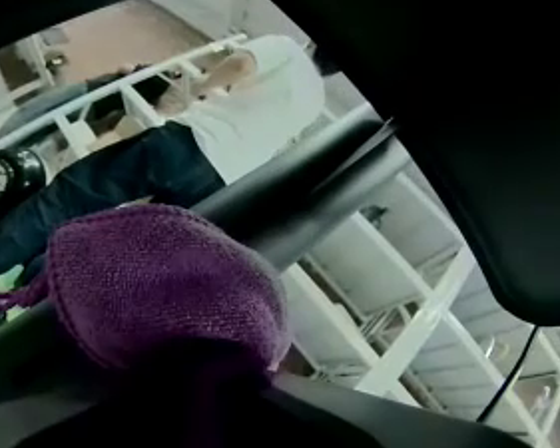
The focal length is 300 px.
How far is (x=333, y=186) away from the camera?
0.462ft

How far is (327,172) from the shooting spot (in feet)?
0.466

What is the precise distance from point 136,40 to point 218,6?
101.9cm

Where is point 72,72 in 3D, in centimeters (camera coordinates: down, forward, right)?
(-145.3, 220.8, -187.8)

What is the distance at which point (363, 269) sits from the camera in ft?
5.167

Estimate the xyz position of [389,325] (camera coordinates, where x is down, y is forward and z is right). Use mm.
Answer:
(564, 1675, 627)

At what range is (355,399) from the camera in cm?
7.9

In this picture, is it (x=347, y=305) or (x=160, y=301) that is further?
(x=347, y=305)

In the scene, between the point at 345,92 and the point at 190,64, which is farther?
the point at 345,92

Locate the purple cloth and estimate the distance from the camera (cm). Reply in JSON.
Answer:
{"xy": [168, 281], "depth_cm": 8.5}

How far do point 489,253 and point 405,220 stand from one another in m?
1.700

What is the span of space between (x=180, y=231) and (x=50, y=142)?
249.5 cm

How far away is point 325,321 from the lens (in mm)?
1205

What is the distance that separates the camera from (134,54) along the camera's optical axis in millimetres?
2505

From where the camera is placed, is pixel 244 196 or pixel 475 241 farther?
pixel 475 241

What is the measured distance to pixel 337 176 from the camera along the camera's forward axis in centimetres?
14.3

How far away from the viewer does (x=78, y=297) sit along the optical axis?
0.076 metres

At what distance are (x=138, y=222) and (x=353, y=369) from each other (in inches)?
55.45
